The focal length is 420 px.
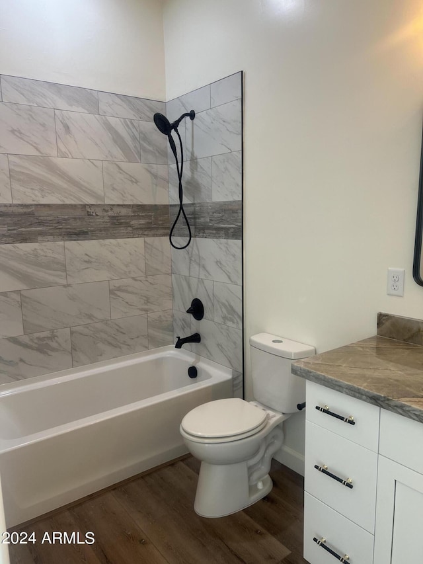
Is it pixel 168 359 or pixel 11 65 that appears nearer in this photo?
pixel 11 65

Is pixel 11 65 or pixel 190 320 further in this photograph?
pixel 190 320

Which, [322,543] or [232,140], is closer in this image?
[322,543]

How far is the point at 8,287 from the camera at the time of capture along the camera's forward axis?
2.46 meters

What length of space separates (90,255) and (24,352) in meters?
0.72

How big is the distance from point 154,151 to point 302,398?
6.35 feet

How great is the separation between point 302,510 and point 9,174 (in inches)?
94.0

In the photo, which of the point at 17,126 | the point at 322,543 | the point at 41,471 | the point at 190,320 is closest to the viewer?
the point at 322,543

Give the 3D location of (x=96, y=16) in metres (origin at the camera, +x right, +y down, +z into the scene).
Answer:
(-0.72, -1.65, 2.60)

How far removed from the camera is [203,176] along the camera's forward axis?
2717mm

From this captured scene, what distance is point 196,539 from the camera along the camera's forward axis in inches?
73.5

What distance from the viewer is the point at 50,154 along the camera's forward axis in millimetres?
2520

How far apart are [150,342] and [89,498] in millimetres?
1164

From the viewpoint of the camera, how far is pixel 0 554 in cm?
70

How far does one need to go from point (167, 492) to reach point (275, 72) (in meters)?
2.25

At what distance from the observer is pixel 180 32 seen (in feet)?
9.02

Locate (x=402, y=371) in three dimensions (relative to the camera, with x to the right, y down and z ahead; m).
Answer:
(0.64, 0.30, 1.41)

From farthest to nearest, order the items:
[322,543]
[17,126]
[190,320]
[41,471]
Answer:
[190,320], [17,126], [41,471], [322,543]

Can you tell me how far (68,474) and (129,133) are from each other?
6.89 ft

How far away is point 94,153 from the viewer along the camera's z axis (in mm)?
2680

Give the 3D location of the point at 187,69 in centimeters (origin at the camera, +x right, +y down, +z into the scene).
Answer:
(-16, -139, 273)

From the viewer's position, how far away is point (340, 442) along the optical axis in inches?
55.7

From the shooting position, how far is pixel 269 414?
216 cm
